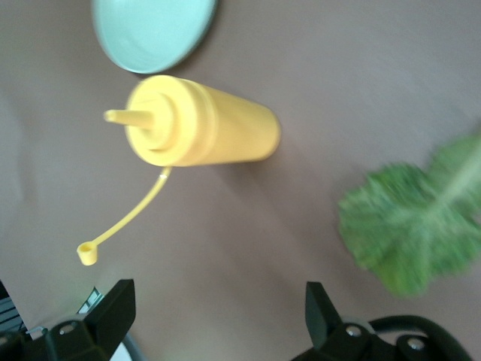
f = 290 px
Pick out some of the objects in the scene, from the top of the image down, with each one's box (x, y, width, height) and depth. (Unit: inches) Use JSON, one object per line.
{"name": "turquoise plate", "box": [92, 0, 124, 74], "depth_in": 15.9}
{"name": "yellow squeeze bottle", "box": [104, 75, 176, 91], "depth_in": 7.2}
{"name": "green lettuce leaf", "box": [339, 135, 142, 161], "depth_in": 10.4}

